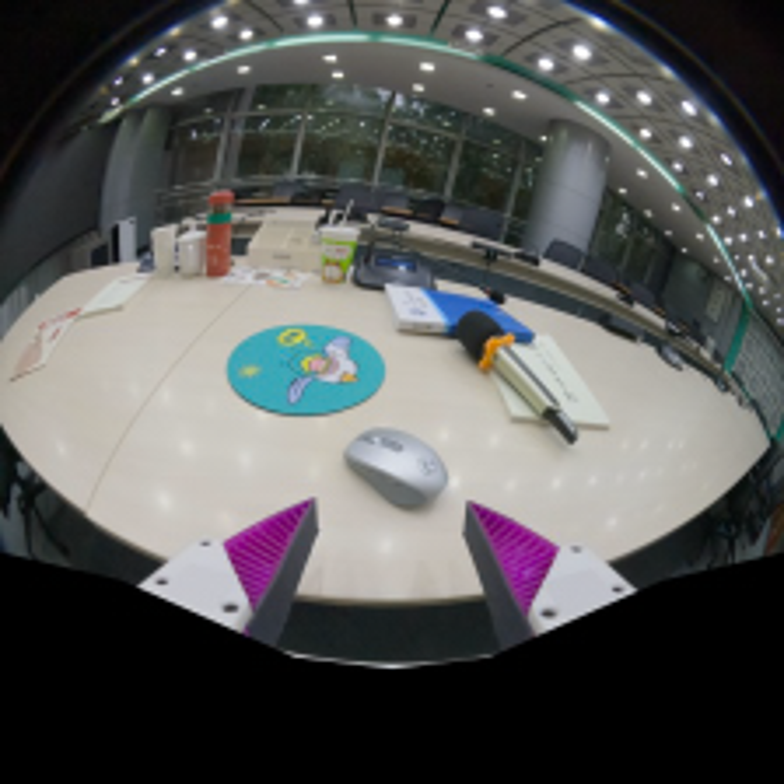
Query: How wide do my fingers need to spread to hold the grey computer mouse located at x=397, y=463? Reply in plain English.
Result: 61 mm, roughly.
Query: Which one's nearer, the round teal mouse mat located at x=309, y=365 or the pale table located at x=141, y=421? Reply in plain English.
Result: Going with the pale table.
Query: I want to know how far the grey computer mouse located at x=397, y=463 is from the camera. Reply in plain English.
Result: Close to 261 mm.
